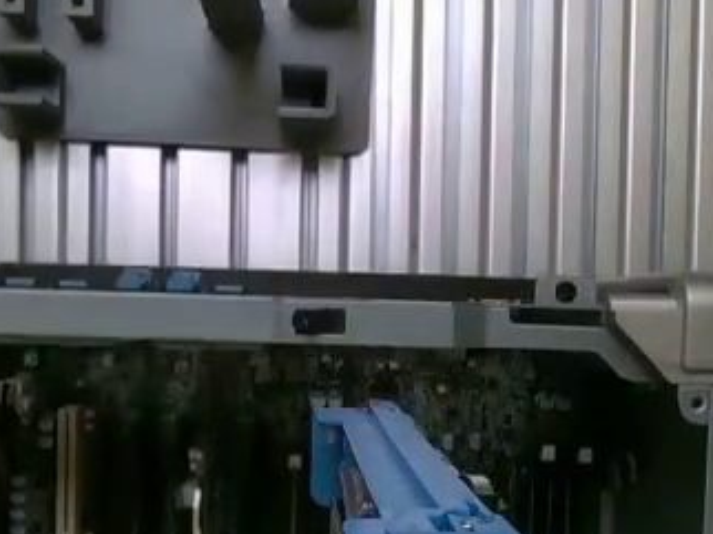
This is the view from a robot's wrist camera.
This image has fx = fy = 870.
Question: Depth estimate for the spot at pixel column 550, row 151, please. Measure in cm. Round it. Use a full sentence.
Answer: The distance from the camera to the spot at pixel column 550, row 151 is 50 cm.

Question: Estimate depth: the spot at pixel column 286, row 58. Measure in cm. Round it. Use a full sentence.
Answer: The spot at pixel column 286, row 58 is at a depth of 49 cm.

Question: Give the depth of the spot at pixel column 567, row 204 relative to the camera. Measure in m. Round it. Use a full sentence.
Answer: Measured from the camera, the spot at pixel column 567, row 204 is 0.50 m away.

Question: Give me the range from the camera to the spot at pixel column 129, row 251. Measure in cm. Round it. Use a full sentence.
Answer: The estimated depth of the spot at pixel column 129, row 251 from the camera is 48 cm.

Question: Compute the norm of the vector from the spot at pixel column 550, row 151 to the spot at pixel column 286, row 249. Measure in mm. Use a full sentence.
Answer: The spot at pixel column 550, row 151 and the spot at pixel column 286, row 249 are 160 mm apart.

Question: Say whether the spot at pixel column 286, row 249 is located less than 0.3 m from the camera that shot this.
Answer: no

